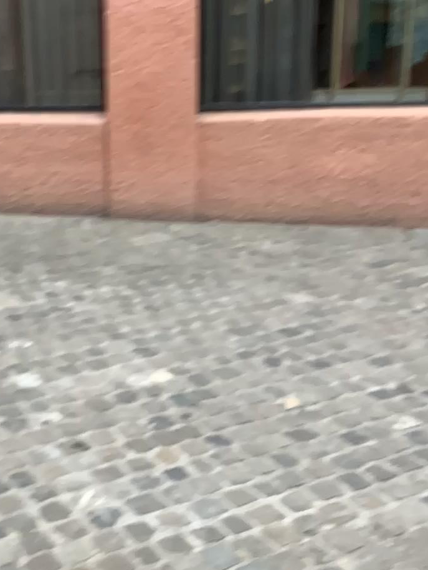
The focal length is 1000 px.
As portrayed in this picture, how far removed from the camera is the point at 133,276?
4.57 m

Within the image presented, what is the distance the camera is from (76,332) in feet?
12.7

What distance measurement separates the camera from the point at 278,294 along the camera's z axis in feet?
14.4

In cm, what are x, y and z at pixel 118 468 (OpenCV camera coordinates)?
(-28, 54, 293)

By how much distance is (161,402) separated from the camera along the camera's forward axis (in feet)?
11.0

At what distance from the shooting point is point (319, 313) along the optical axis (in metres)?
4.18

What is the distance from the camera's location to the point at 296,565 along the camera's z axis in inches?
99.4

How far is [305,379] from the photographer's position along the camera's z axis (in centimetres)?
357

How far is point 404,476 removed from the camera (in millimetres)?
2963

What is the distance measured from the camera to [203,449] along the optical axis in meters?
3.07
